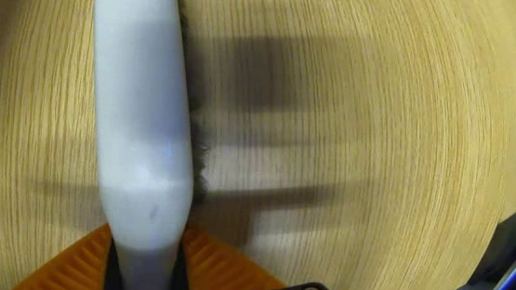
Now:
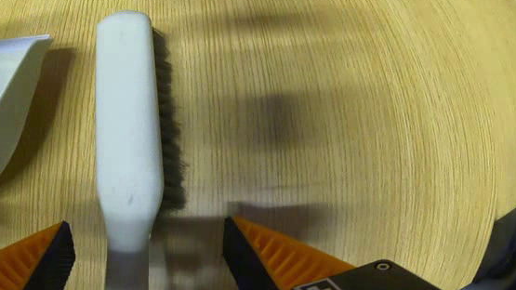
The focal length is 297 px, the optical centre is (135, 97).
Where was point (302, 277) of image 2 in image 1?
on the gripper
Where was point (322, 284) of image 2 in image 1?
on the gripper
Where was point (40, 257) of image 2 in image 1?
on the gripper
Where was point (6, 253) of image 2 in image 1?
on the gripper
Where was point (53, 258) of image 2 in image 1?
on the gripper
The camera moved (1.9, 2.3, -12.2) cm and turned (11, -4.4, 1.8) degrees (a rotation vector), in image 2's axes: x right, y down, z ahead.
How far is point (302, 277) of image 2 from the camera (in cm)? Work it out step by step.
Match in image 1: it moves with the camera, so can't triangulate
Depth ~ 7.4 cm
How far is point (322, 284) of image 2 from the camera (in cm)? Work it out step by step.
Match in image 1: it moves with the camera, so can't triangulate
Depth ~ 6.3 cm
